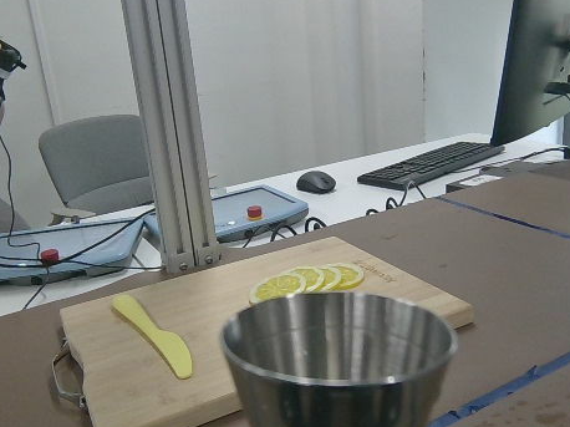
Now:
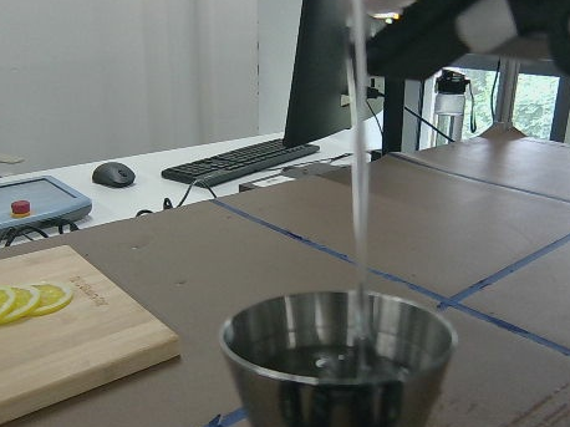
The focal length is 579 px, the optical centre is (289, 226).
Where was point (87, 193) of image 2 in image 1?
[302, 199]
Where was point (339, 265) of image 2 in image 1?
out of view
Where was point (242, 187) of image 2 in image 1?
[449, 187]
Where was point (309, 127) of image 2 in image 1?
[512, 127]
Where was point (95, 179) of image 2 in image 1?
[299, 187]
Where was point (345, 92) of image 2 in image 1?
[546, 90]
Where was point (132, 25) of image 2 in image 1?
[298, 46]
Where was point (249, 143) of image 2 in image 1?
[430, 148]
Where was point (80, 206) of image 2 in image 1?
[299, 209]
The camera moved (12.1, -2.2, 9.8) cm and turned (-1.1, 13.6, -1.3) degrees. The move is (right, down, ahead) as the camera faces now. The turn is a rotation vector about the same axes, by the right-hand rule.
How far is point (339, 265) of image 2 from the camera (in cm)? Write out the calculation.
In image 1: out of view, so can't triangulate
Estimated depth ≈ 62.0 cm
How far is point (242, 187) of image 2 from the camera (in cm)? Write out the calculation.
In image 1: (449, 187)
Lens distortion: small
With the camera's turn undone = (449, 187) rotated by (1.1, -13.6, 1.3) degrees = (309, 179)
Shift in x = 309 - 242 = 67 px
Pixels from centre = 309 - 289 = 20 px
Depth = (focal length × move right - pixels from centre × move ahead) / shift = (579 × 12.1 - 20 × 9.8) / 67 = (7005.9 - 196) / 67 = 6809.9 / 67 = 101.6 cm
